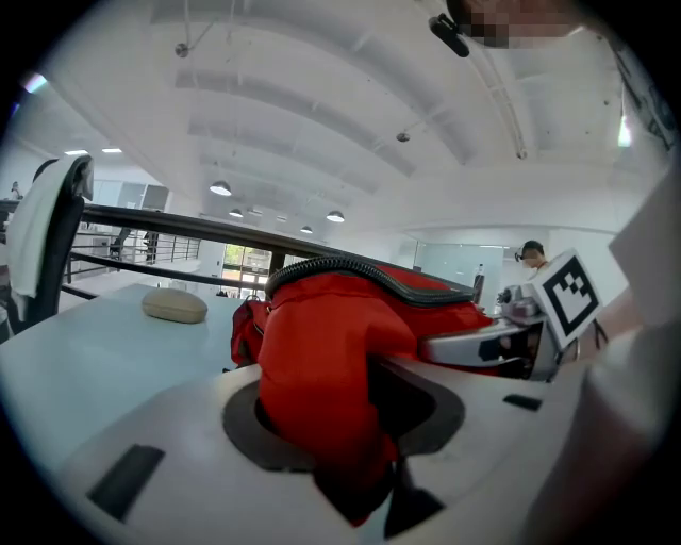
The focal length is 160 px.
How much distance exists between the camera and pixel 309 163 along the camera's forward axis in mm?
3959

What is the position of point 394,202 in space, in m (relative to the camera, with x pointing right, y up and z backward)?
(1.447, 2.062, -4.331)

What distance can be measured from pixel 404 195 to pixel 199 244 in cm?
802.2

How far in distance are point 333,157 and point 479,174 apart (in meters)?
3.413

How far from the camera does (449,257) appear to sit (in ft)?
15.583

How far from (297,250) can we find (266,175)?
535.6 centimetres

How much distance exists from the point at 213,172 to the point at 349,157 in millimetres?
4556

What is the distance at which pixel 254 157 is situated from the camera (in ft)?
11.798

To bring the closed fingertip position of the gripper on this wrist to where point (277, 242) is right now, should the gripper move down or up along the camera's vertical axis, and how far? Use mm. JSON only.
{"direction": "up", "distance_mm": 193}

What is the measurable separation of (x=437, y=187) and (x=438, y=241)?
7.332ft

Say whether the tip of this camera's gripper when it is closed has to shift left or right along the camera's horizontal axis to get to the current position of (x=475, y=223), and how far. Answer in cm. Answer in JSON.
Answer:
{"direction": "right", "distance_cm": 252.6}

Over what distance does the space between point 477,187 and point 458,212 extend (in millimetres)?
643

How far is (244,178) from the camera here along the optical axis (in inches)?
175.29

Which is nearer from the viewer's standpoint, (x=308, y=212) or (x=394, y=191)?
(x=394, y=191)

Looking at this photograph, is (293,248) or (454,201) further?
(454,201)

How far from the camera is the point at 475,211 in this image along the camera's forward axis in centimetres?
252.2

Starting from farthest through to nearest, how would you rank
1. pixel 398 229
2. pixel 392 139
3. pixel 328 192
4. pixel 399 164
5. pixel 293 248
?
pixel 328 192, pixel 398 229, pixel 399 164, pixel 392 139, pixel 293 248

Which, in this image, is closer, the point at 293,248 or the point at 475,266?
the point at 293,248

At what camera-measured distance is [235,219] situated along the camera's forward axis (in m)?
5.953

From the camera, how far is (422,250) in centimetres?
545.8

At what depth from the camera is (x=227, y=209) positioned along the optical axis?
5537mm

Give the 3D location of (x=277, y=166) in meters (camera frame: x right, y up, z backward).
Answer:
(-1.987, 3.185, -4.055)

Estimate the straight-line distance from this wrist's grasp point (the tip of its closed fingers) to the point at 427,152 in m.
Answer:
4.170

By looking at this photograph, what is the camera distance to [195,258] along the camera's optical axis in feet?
17.780

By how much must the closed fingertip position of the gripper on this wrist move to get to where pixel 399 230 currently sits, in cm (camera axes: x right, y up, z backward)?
(152.3, 125.6, -413.4)

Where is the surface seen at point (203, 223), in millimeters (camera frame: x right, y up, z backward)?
(-574, 208, -519)

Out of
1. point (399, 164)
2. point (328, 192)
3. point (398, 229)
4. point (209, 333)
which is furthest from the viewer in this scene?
point (328, 192)
